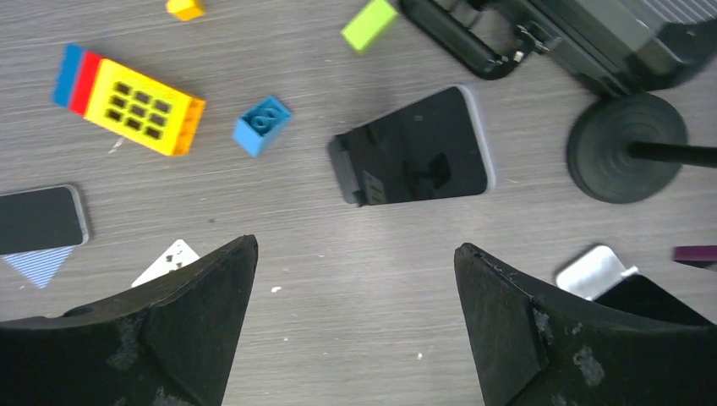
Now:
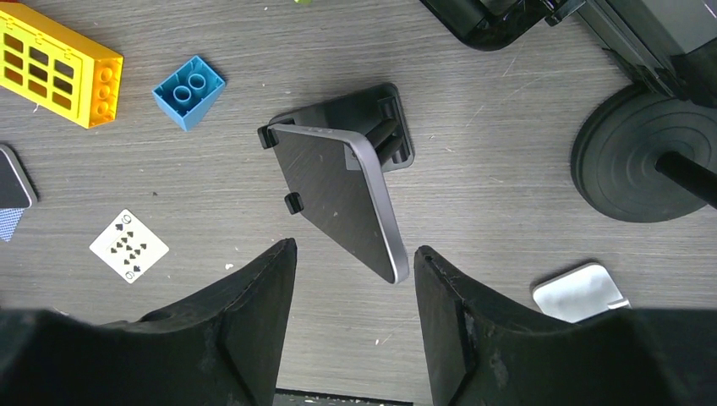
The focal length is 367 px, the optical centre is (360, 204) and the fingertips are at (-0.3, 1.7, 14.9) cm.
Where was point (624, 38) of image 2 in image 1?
[590, 58]
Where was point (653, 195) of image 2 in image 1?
[632, 178]
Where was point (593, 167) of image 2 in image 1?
[585, 160]
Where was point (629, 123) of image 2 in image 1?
[603, 124]
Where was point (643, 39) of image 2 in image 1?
[604, 53]
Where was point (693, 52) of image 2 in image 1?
[639, 51]
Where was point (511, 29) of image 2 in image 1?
[511, 61]
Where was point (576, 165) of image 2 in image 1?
[571, 160]
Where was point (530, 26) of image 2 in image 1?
[525, 57]
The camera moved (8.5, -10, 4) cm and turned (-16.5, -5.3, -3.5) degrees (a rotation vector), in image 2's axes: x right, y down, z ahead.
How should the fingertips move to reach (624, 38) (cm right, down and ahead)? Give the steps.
Match in image 1: (590, 58)
Lens distortion: small
Without the rotation = (590, 58) rotated by (16.5, 5.3, 3.5) degrees = (705, -82)
Shift in y = -82 − 38 = -120 px
Pixels from centre = -82 − 204 = -286 px
Depth = (focal length × move down − pixels from centre × move ahead) ÷ shift = (367 × (-10) − (-286) × 4) ÷ (-120) = (-3670 − (-1144)) ÷ (-120) = -2526 ÷ (-120) = 21.1 cm
Right of the camera ≈ 15.4 cm
Down from the camera ≈ -9.7 cm
From the fingertips = (right, down, depth) − fingertips = (15.4, -9.7, 21.1) − (-0.3, 1.7, 14.9) = (15.7, -11.4, 6.2) cm
Would the fingertips close on that exact spot? no
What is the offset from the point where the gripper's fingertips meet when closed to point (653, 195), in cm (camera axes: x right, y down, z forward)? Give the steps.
Match in image 1: (632, 178)
Lens distortion: small
Without the rotation = (632, 178) rotated by (16.5, 5.3, 3.5) degrees = (713, 80)
Shift in y = 80 − 195 = -115 px
Pixels from centre = 80 − 204 = -124 px
Depth = (focal length × move down − pixels from centre × move ahead) ÷ shift = (367 × (-10) − (-124) × 4) ÷ (-115) = (-3670 − (-496)) ÷ (-115) = -3174 ÷ (-115) = 27.6 cm
Right of the camera ≈ 22.3 cm
Down from the camera ≈ -0.6 cm
From the fingertips = (right, down, depth) − fingertips = (22.3, -0.6, 27.6) − (-0.3, 1.7, 14.9) = (22.6, -2.3, 12.7) cm
Would the fingertips close on that exact spot? no
